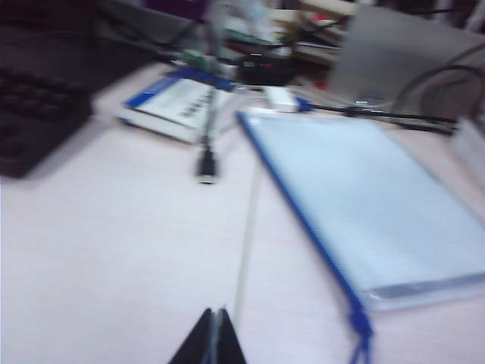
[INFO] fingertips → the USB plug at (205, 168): 10.6 in
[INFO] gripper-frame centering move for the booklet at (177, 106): 3.3 in left, 1.8 in down
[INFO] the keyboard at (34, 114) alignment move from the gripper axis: 7.7 in left, 0.9 in down
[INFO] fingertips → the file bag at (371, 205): 12.9 in
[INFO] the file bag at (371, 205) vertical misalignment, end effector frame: 5.1 in down
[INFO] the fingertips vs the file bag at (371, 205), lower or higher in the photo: lower
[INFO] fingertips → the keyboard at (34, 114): 12.5 in
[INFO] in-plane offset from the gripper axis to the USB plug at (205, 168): 1.5 in left, 3.1 in down
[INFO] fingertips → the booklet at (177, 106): 14.5 in
